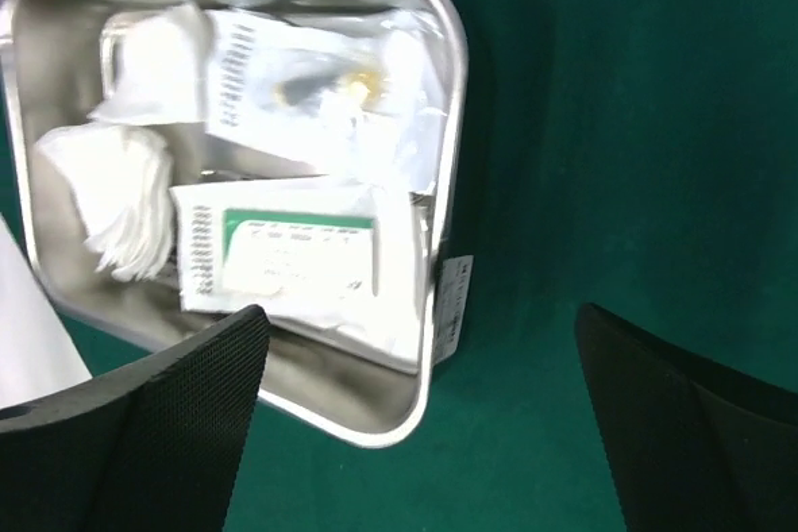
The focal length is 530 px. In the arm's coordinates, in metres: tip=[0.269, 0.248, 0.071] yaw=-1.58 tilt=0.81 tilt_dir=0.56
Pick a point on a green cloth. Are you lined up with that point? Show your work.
Green cloth: pixel (665, 137)
Where the gripper would land if lowered vertically: (492, 282)
Gap right in the picture ≈ 0.055 m
Gap up in the picture ≈ 0.053 m
Picture right, in the arm's axes = (cos(yaw), sin(yaw)) = (cos(-1.58), sin(-1.58)) = (-0.009, -1.000)
Picture up, in the arm's axes = (-sin(yaw), cos(yaw)) = (1.000, -0.009)
Move = gap right × picture right + gap up × picture up = 0.055 × (-0.009, -1.000) + 0.053 × (1.000, -0.009) = (0.053, -0.055) m
Target = tip + move = (0.269, 0.248) + (0.053, -0.055) = (0.322, 0.193) m
Distance to move = √(0.053² + (-0.055)²) = 0.076 m
Lined up (within 0.02 m)? 0.076 ≥ 0.02, so no
